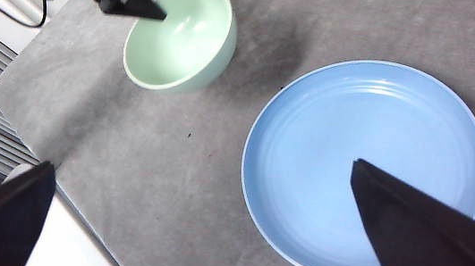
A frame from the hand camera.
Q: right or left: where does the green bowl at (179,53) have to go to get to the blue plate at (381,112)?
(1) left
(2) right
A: 2
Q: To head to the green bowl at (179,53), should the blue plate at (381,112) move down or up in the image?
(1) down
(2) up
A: 2
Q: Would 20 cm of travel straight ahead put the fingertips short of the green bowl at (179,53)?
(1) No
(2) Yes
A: 2
